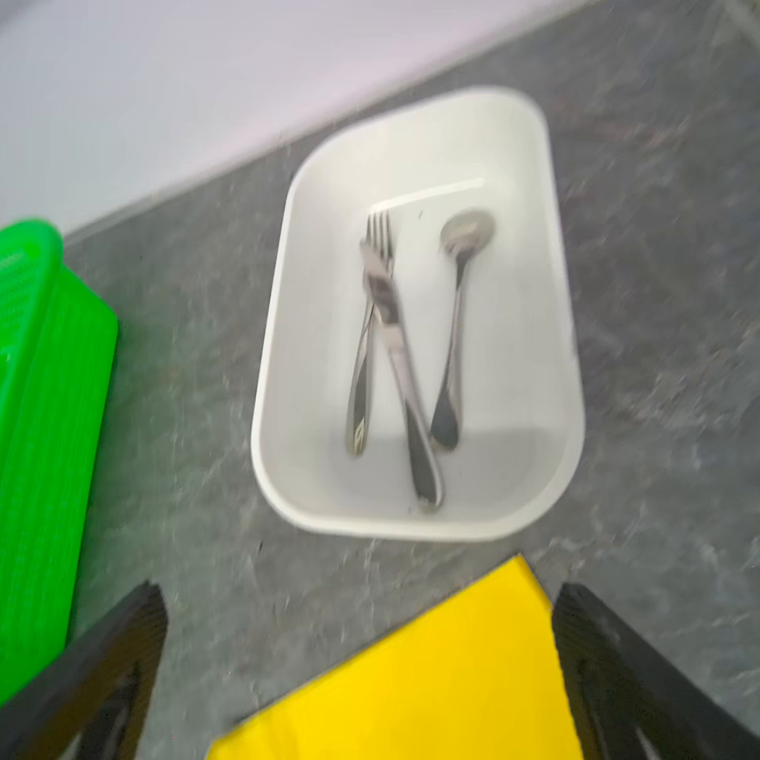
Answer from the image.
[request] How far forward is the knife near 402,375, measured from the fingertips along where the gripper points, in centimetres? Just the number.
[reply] 18.4
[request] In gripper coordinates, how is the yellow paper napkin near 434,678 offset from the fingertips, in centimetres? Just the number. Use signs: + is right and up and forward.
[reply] (+4.0, -14.5, +6.6)
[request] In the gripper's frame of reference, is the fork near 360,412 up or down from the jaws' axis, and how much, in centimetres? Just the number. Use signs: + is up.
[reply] -6.5
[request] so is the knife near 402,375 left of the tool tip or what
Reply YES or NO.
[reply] NO
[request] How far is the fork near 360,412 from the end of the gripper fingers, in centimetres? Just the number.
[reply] 18.9
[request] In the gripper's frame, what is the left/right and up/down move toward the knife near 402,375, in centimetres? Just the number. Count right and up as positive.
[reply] (+3.1, -4.3)
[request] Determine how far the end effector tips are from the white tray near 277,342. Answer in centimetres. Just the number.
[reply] 17.8
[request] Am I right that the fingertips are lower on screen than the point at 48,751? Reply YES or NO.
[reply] NO
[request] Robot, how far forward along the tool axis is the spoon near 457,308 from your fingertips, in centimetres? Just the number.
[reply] 20.5
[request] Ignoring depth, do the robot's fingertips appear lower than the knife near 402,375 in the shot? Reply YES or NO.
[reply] YES
